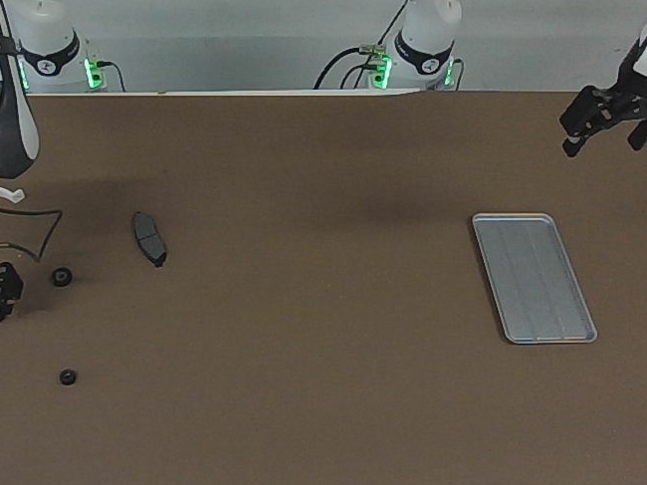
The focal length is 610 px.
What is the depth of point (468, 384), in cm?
89.8
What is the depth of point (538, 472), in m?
0.827
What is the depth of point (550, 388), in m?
0.897
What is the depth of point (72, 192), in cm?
109.6
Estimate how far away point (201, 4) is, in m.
1.807
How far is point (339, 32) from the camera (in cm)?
191.7
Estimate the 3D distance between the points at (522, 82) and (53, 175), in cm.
169.8
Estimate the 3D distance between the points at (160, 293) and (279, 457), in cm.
30.9
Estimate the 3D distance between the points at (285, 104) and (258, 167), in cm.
18.0
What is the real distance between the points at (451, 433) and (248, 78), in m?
1.434
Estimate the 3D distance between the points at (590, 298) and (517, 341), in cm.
16.1
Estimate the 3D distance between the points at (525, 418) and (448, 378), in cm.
11.4
